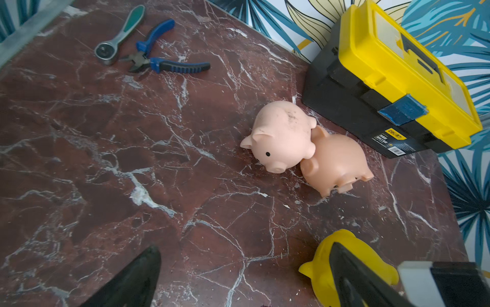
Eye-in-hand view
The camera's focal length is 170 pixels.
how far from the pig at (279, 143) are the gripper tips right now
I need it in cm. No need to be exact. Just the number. 19
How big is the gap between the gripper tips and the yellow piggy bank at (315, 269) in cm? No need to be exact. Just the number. 24
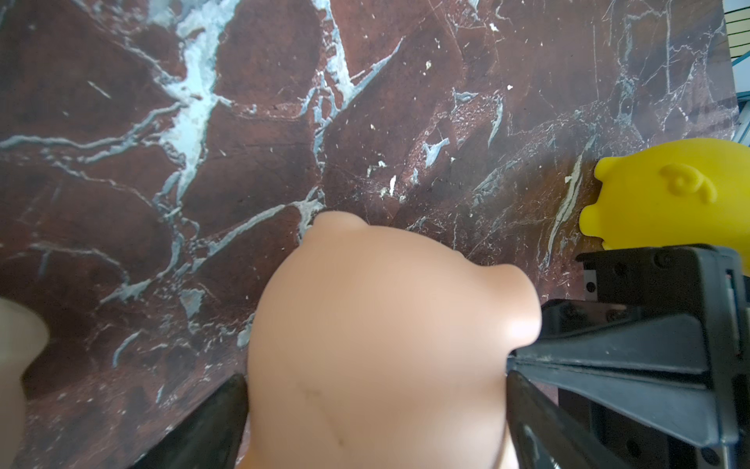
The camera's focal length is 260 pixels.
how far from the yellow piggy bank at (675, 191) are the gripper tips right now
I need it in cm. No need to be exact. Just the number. 25
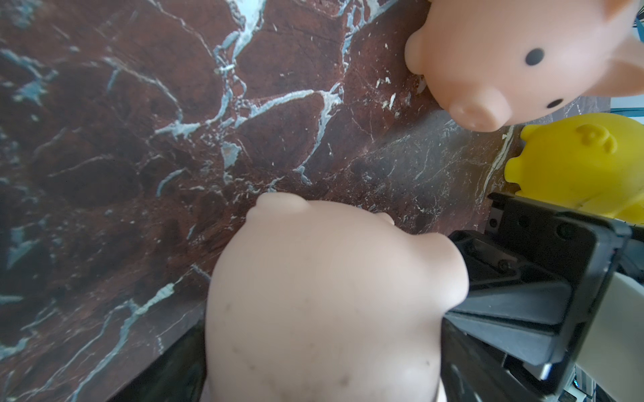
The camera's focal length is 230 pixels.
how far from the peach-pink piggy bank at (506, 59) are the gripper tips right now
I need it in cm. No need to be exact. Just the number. 15
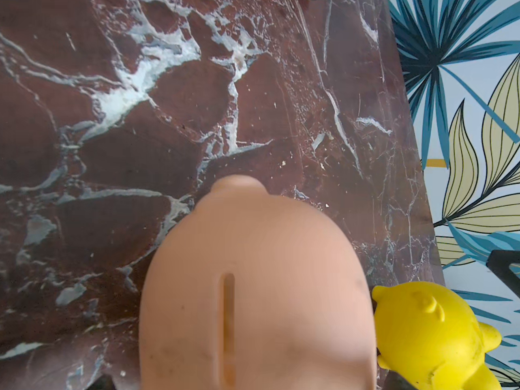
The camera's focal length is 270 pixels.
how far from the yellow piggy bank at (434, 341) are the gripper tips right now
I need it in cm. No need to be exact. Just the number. 25
